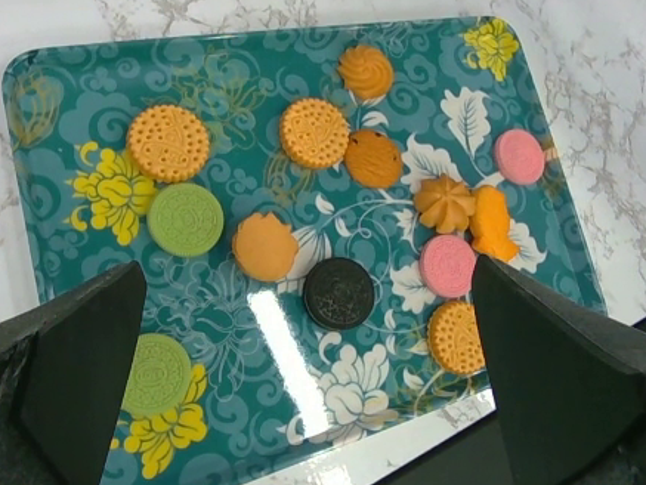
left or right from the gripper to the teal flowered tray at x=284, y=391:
left
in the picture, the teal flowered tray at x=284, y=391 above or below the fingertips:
below
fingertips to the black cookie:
21.3 cm
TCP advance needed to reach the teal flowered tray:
5.3 cm
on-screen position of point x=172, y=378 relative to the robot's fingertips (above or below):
below
